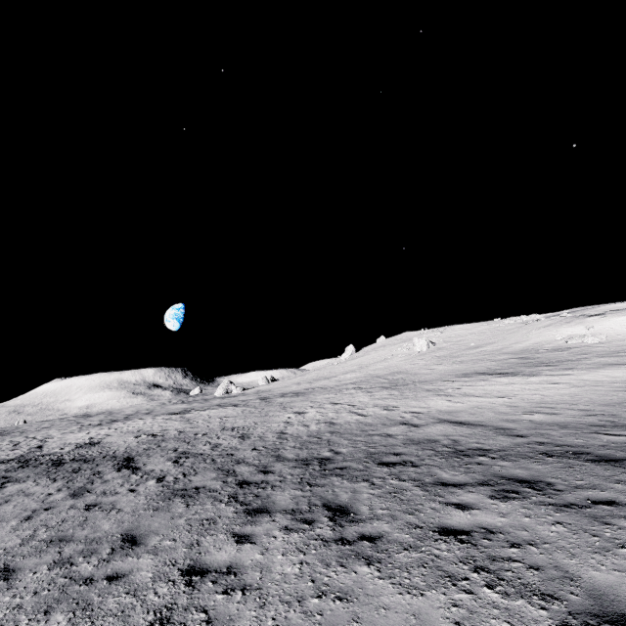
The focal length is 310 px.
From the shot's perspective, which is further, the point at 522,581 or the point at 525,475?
the point at 525,475

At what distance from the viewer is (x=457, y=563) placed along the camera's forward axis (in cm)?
428

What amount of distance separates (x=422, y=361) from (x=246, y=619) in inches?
1630

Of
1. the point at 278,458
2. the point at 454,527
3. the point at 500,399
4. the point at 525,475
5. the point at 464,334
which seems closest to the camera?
the point at 454,527

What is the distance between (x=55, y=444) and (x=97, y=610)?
25878mm

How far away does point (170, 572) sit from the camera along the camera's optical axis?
4.90 meters

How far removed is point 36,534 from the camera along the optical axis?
7043 mm

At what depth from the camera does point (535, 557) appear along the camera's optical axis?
423 cm

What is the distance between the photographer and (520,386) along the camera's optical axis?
1888 centimetres

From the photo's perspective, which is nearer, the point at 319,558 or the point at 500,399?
the point at 319,558

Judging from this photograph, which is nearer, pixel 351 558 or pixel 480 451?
pixel 351 558

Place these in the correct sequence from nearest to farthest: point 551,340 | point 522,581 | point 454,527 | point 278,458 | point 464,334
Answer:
point 522,581
point 454,527
point 278,458
point 551,340
point 464,334

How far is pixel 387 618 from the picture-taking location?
3.49m

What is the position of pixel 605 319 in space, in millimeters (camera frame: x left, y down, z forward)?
(-29745, 646, 31781)

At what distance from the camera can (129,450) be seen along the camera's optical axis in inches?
666

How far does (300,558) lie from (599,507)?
5.10m

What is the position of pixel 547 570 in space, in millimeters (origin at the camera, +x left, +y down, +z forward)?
(-2950, 3246, 3941)

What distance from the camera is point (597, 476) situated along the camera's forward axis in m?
6.54

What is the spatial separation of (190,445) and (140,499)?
7.78 m

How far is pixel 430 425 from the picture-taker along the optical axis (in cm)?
1331

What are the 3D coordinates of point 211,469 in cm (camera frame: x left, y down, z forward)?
(354, 545, 1094)

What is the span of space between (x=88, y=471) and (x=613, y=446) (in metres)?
18.0

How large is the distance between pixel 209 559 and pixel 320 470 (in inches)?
179
